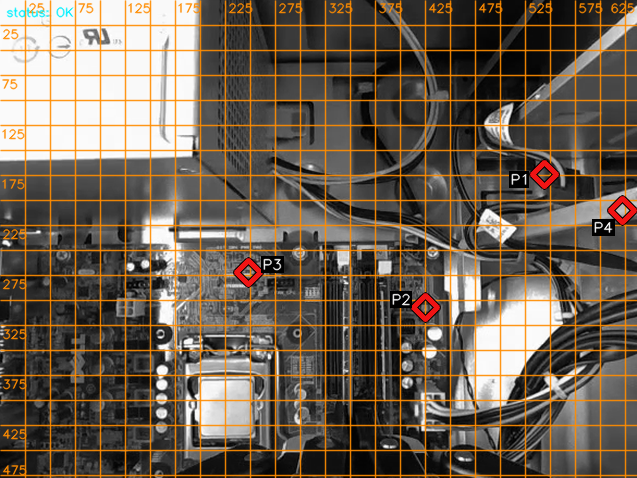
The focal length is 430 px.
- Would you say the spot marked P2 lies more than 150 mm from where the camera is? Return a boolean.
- True
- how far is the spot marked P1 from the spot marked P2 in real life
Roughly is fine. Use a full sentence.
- The straight-line distance between the spot marked P2 and the spot marked P1 is 103 mm.
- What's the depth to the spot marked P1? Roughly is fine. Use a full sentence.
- The range from the camera to the spot marked P1 is 243 mm.
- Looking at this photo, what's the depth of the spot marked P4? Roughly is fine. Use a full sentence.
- The camera depth at the spot marked P4 is 109 mm.
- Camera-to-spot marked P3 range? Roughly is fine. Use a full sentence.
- The camera sees the spot marked P3 at a depth of 237 mm.
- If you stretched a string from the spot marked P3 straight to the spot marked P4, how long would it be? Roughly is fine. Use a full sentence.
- The distance from the spot marked P3 to the spot marked P4 is 175 mm.
